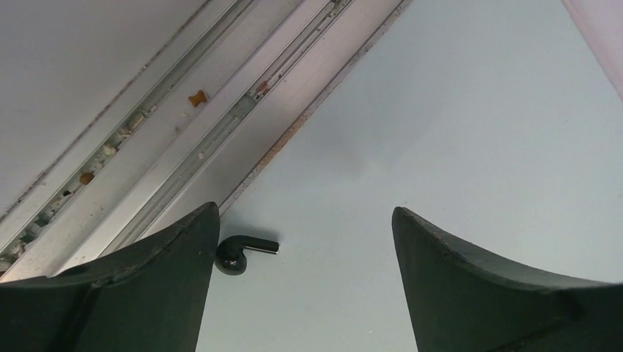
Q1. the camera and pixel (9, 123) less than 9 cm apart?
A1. No.

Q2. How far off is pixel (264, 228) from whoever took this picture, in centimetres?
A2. Looks like 15.8 cm.

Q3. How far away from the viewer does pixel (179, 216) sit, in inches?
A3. About 6.4 in.

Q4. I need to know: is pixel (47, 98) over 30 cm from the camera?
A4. No.

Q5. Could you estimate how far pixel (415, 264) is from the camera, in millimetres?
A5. Looks like 120 mm.

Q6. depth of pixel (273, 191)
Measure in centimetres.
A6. About 15.7 cm from the camera.

